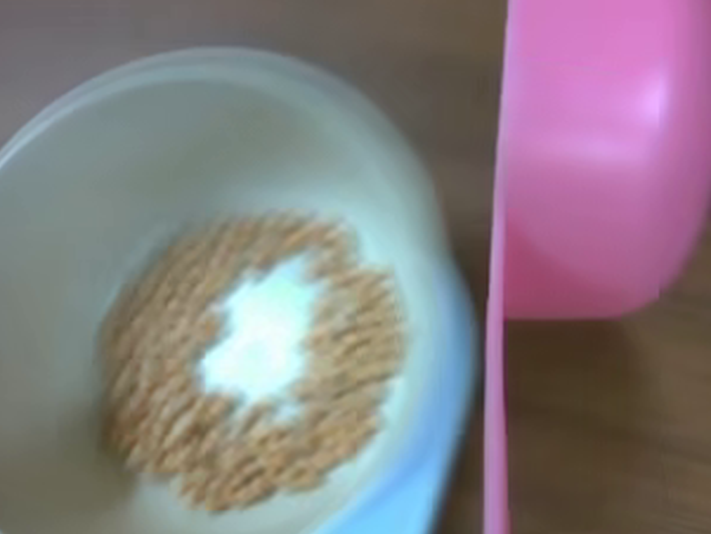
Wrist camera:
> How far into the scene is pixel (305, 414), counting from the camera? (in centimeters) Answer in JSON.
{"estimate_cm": 28.6}
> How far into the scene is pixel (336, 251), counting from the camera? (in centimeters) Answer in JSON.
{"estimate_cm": 29.4}
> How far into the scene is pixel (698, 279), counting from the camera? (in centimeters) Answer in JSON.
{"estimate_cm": 29.6}
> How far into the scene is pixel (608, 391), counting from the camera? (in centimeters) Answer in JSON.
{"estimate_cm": 29.3}
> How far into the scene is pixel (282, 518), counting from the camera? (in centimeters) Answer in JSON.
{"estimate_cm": 26.8}
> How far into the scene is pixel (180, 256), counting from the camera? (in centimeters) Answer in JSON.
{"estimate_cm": 31.2}
